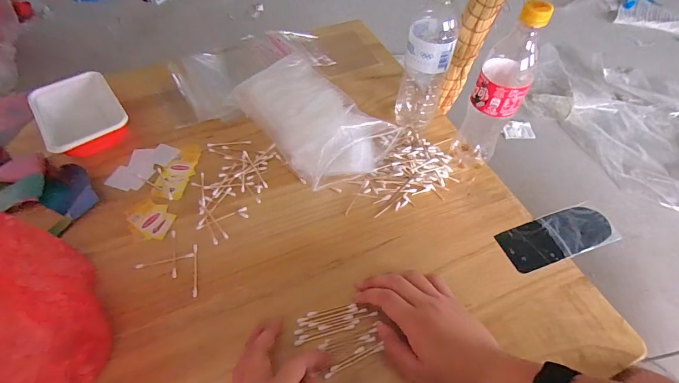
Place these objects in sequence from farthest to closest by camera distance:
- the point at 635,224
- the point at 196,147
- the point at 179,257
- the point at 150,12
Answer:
the point at 150,12 > the point at 635,224 > the point at 196,147 > the point at 179,257

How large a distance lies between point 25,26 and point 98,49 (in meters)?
0.246

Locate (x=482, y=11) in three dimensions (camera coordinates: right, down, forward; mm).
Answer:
(174, -220, 426)

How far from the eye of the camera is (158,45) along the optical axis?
163.2 cm

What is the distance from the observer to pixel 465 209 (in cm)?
50.5

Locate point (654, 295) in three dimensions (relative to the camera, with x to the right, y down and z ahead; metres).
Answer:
(0.874, 0.287, 0.967)

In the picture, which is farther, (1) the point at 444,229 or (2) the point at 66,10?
(2) the point at 66,10

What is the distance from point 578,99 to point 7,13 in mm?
2256

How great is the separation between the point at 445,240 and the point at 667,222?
1044 mm

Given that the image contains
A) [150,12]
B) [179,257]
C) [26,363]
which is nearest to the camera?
[26,363]

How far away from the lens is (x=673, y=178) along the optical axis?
1.127 meters

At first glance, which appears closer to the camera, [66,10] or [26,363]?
[26,363]

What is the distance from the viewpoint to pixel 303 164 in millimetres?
524

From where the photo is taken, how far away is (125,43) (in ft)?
5.199

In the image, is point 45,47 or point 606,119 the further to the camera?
point 45,47

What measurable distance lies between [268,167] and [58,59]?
150.6 centimetres

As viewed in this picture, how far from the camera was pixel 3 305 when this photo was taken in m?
0.303

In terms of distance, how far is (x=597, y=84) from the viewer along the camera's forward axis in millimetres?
1387

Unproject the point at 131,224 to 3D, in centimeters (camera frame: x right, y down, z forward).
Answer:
(-28.1, 4.5, 47.2)

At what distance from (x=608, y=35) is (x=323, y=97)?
1631 mm

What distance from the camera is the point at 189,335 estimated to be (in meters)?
0.396

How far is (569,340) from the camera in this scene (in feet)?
1.307

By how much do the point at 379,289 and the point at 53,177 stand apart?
0.494 metres
